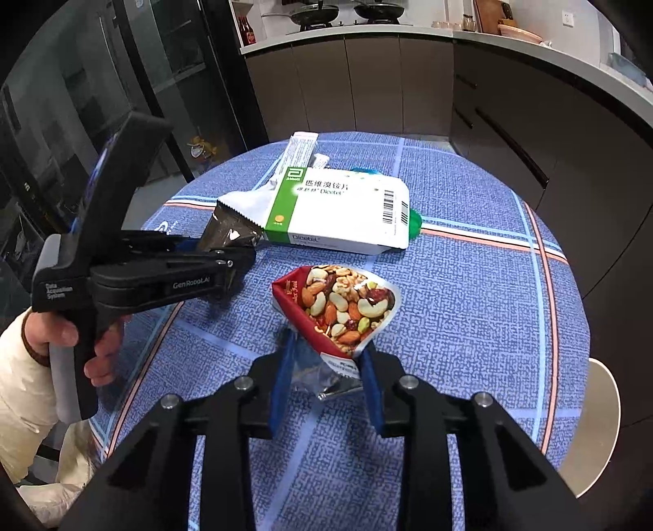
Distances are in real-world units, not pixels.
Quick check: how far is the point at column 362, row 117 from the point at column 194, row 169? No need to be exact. 111 centimetres
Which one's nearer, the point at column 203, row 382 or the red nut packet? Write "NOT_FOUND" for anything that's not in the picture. the red nut packet
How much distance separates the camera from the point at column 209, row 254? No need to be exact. 16 centimetres
